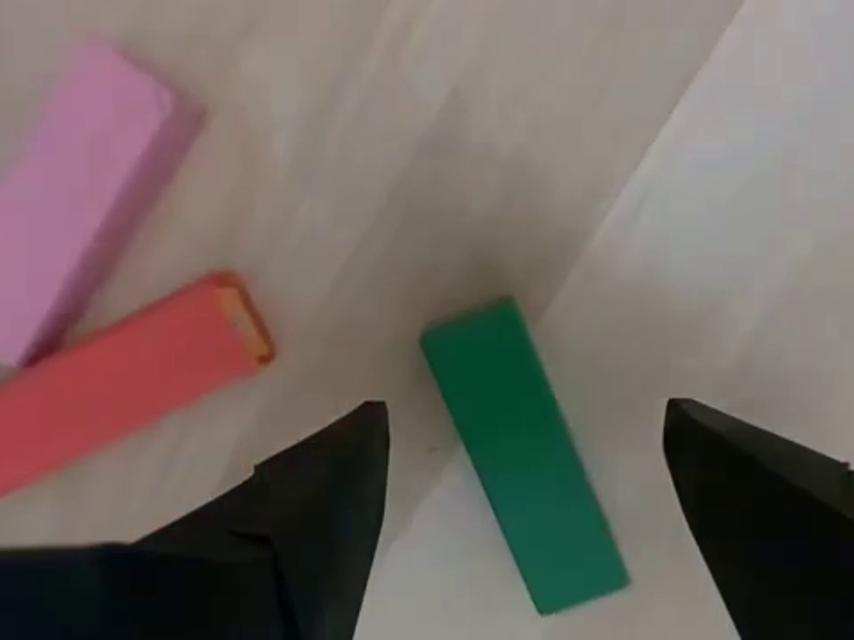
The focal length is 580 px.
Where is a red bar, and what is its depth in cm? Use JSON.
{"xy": [98, 384], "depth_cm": 13.1}
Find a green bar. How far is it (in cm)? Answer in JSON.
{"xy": [522, 452], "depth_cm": 14.2}
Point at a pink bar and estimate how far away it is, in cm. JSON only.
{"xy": [56, 201], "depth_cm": 13.5}
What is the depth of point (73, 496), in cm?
15.3
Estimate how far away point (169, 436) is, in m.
0.152
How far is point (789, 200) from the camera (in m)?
0.146
